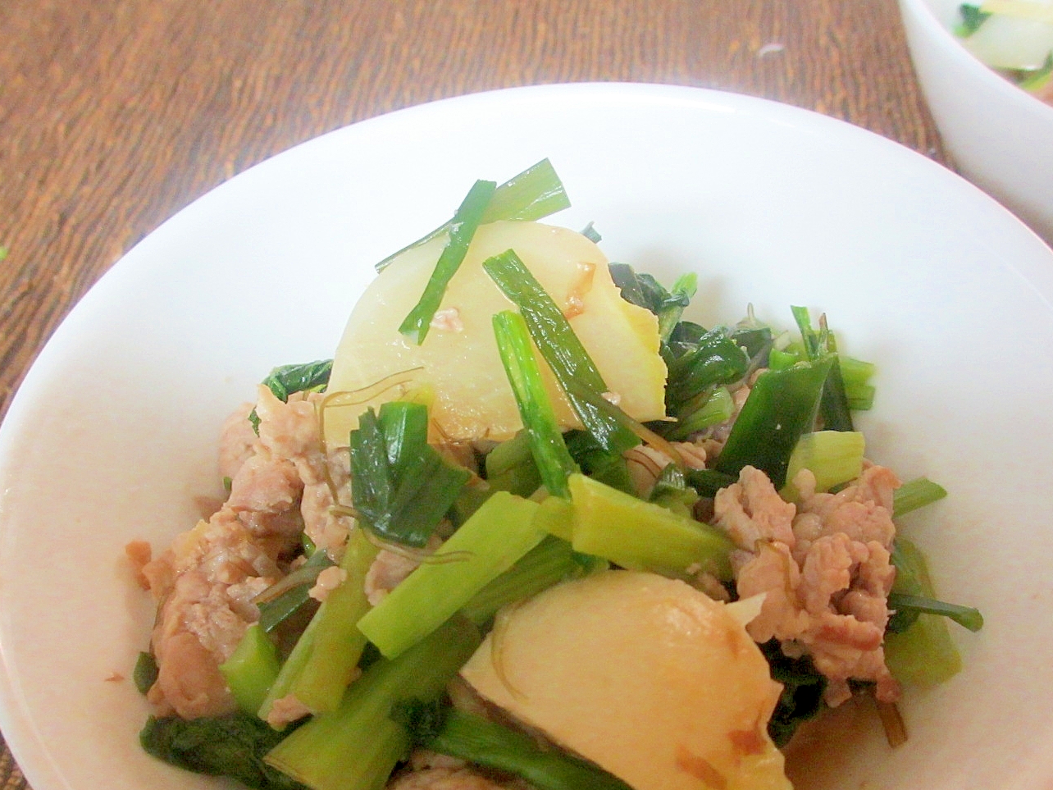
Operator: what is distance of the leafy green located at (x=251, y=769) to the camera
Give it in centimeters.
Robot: Depth: 16.5 cm.
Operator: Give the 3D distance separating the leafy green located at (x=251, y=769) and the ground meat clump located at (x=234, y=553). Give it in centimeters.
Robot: My estimate is 3.3 cm.
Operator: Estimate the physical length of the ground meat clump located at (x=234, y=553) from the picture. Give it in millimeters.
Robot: Roughly 52 mm at its longest.
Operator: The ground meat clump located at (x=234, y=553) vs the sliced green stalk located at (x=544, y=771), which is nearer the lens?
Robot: The sliced green stalk.
